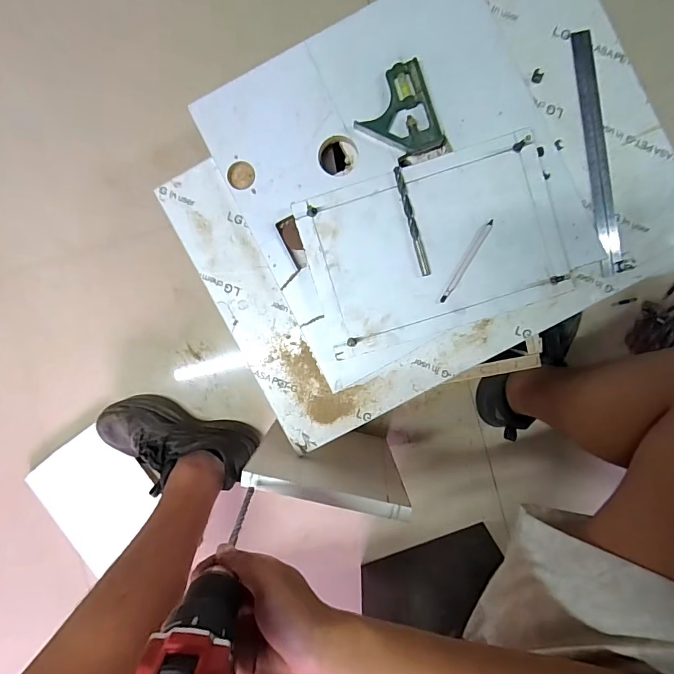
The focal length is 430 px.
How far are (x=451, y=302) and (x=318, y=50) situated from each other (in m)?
0.346

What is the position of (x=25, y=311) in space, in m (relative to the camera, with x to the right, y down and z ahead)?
(-0.596, -0.048, 0.823)

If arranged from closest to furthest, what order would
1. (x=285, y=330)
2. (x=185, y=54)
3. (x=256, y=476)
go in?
(x=256, y=476) → (x=285, y=330) → (x=185, y=54)

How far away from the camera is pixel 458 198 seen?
515mm

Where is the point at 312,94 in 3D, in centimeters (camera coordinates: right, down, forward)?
(-3.1, -30.1, 53.2)

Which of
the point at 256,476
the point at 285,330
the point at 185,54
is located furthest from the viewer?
the point at 185,54

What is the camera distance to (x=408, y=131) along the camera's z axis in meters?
0.519

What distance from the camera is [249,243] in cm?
56.7

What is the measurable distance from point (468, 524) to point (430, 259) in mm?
521

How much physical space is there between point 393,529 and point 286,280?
0.510m

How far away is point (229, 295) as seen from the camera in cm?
57.1

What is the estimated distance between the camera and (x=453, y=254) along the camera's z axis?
20.44 inches

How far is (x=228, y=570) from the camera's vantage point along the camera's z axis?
350 mm

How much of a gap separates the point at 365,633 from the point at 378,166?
483mm

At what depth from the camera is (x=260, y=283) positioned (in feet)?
1.868

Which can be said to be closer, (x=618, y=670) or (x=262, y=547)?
(x=618, y=670)

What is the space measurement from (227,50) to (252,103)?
1.083 ft

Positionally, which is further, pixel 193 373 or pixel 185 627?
pixel 193 373

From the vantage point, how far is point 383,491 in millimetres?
525

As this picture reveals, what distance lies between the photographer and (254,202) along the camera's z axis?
54.2cm

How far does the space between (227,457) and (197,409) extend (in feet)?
0.454

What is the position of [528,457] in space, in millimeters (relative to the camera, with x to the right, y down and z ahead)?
(345, 217, 773)

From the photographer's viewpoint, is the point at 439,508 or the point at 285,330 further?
the point at 439,508
